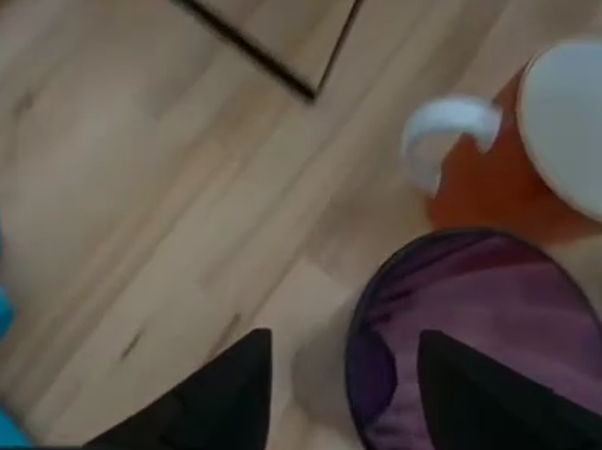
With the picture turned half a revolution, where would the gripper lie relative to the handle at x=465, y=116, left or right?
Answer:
right
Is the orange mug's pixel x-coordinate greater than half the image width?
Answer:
yes
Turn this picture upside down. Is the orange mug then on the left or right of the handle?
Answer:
left
